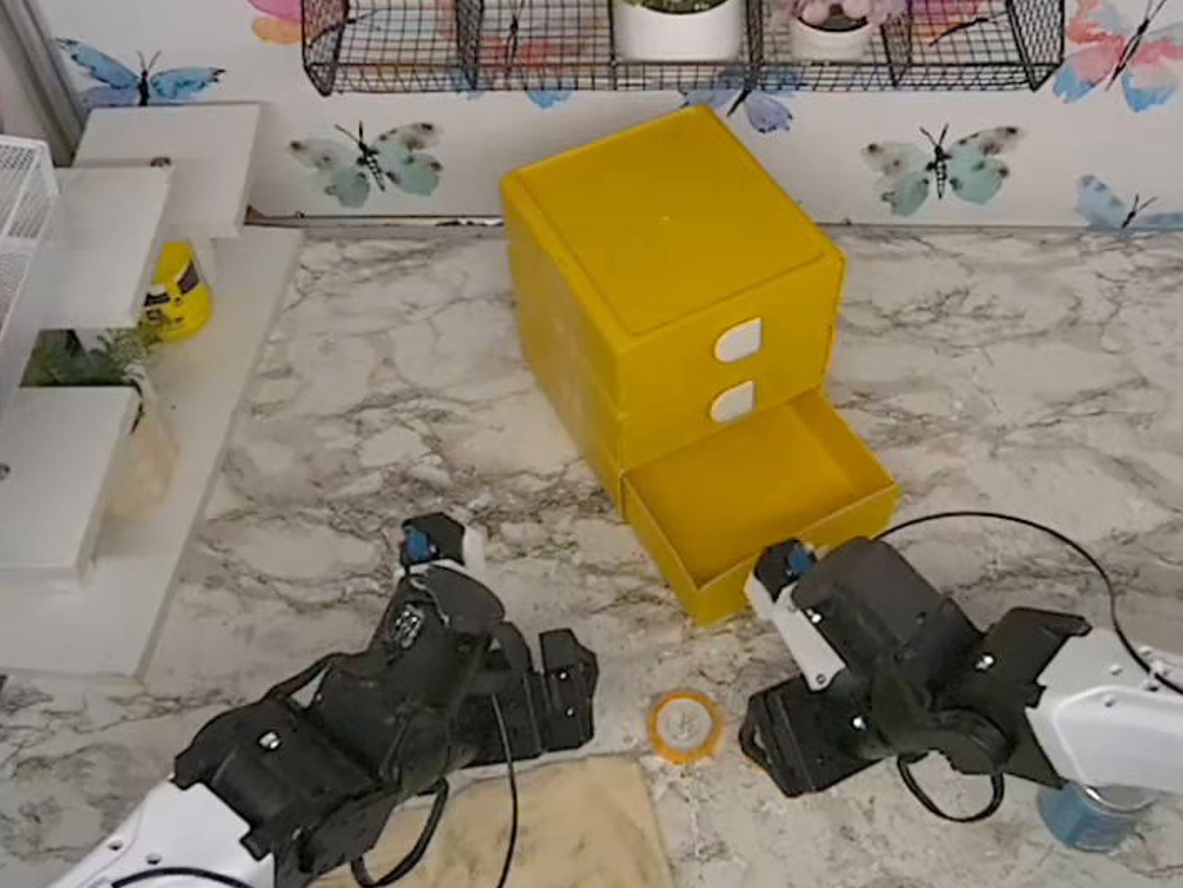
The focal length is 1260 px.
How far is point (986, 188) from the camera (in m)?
1.239
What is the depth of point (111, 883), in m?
0.504
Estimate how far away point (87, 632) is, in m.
0.955
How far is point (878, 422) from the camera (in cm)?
110.3
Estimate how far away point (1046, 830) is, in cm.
87.0
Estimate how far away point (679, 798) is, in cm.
88.4
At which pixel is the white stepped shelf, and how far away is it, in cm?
(49, 577), 96.7 cm
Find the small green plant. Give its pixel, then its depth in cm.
(107, 355), 98.4 cm
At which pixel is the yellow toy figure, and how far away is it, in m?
(186, 303), 1.100 m
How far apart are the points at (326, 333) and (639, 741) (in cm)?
48.2
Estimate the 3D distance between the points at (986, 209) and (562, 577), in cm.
57.2
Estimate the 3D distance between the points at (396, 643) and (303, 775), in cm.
7.4
